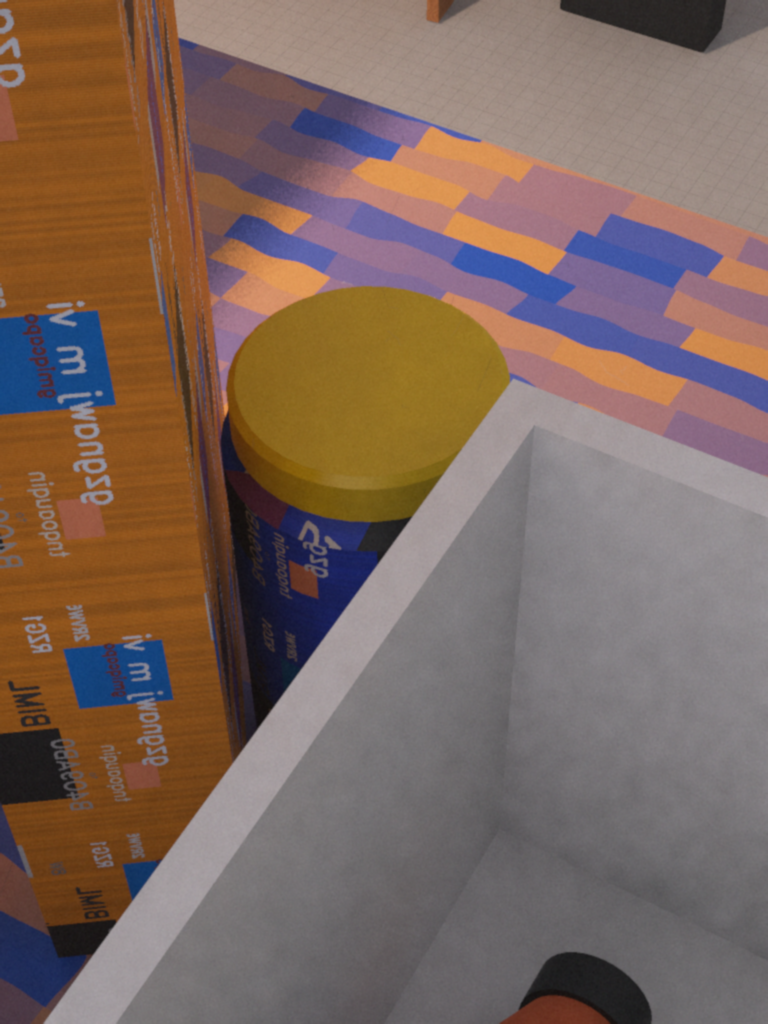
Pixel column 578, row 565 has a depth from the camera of 36cm.
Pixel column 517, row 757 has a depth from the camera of 43cm.
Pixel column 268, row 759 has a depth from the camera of 29cm.
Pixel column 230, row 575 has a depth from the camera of 48cm.
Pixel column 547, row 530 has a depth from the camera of 36cm.
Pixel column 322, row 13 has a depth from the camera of 184cm.
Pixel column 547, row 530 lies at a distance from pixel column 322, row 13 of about 159cm.
